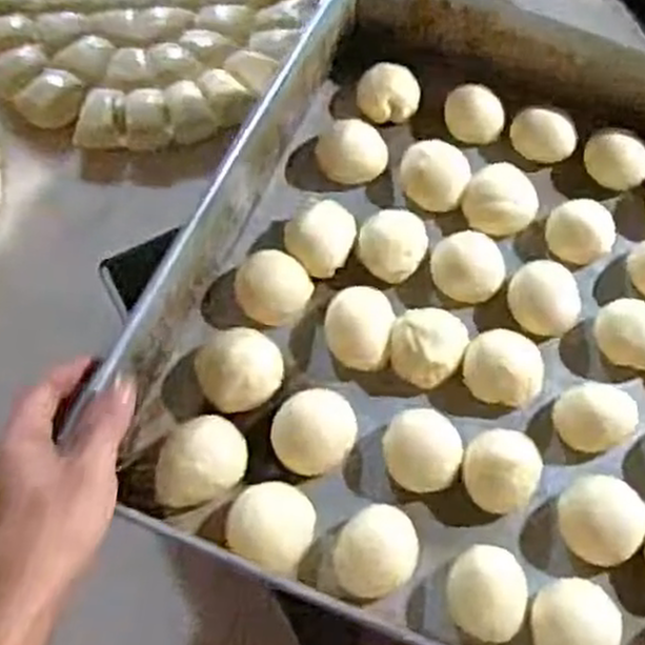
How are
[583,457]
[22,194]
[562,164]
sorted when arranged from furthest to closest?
[22,194] → [562,164] → [583,457]

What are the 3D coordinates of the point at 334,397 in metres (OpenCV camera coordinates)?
(0.008, 0.044, 0.498)

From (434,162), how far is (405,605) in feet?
0.932

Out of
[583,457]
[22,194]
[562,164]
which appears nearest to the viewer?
[583,457]

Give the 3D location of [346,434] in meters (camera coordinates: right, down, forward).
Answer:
(0.015, 0.066, 0.498)

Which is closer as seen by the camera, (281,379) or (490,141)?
(281,379)

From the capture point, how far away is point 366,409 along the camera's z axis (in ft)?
1.685

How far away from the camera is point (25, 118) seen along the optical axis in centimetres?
68.3

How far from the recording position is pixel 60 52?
70.3cm

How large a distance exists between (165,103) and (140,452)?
0.983ft

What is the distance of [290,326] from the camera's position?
53.5 cm

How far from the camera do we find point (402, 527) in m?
0.472

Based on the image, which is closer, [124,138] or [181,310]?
[181,310]

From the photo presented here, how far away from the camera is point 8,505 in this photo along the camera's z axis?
0.391 m

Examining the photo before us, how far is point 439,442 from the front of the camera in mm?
492

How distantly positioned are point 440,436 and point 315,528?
9.0 cm

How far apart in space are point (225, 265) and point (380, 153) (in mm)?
137

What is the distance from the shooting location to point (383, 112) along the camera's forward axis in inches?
23.52

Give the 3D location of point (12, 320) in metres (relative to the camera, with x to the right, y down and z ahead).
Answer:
(-0.228, -0.003, 0.633)

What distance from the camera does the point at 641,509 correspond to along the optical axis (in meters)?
0.477

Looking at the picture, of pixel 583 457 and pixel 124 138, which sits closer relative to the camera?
pixel 583 457

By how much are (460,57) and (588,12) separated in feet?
0.718

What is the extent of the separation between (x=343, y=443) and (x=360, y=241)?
0.443ft
